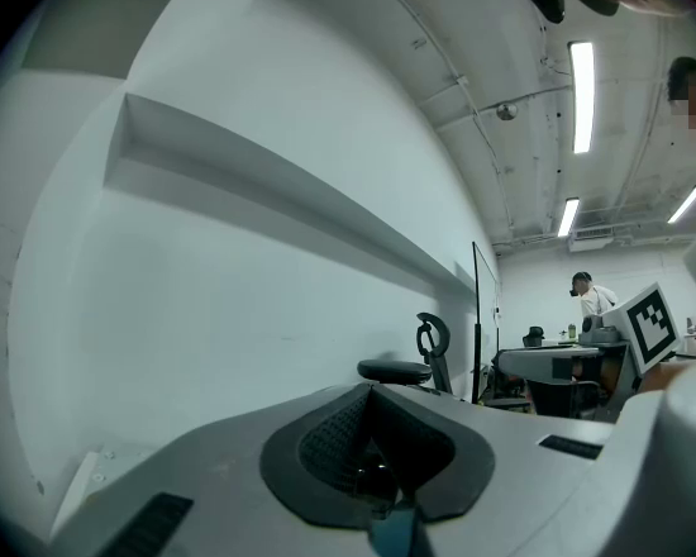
- the spot at pixel (x=251, y=336) camera distance: 469 millimeters
- larger camera distance the spot at pixel (x=241, y=367) or the spot at pixel (x=491, y=166): the spot at pixel (x=491, y=166)
- the spot at pixel (x=397, y=271) depth from viewpoint: 957 millimeters
